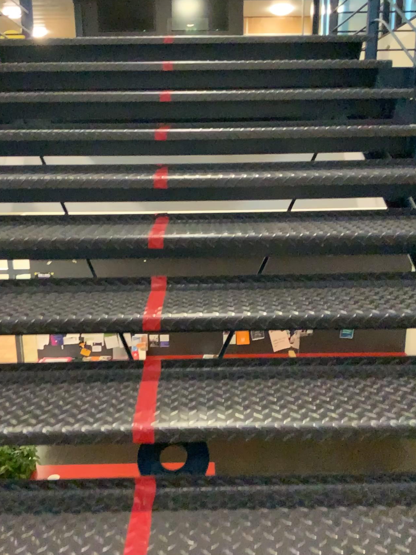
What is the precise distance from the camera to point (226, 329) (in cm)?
145

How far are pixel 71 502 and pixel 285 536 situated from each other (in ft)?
1.58

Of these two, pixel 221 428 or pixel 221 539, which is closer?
pixel 221 539

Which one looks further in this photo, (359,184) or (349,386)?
(359,184)

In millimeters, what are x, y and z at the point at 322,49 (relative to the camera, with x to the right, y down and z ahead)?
(611, -1221, 2803)

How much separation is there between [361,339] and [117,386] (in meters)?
0.73

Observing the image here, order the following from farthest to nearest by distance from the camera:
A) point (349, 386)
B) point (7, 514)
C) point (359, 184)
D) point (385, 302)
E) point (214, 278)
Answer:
1. point (359, 184)
2. point (214, 278)
3. point (385, 302)
4. point (349, 386)
5. point (7, 514)

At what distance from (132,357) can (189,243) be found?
1.52ft

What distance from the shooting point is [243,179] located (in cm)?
213

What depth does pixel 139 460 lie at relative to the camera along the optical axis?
1243 millimetres

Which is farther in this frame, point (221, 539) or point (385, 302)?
point (385, 302)

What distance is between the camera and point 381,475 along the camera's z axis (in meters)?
1.24

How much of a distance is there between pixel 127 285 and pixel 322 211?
796 millimetres

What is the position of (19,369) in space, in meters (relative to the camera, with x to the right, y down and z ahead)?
(-0.53, 0.26, 1.45)

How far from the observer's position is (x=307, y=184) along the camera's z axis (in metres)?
2.10

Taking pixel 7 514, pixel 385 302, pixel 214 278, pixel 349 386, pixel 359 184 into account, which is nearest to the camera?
pixel 7 514

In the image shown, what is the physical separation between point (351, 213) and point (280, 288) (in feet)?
1.63

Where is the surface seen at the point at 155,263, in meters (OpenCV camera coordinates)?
(-0.18, -0.05, 1.76)

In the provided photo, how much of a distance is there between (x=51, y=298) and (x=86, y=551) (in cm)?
78

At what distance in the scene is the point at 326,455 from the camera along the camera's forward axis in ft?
4.02

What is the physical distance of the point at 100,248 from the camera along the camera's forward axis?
171 centimetres

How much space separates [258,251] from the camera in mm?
1758

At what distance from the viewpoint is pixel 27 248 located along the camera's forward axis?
5.70ft
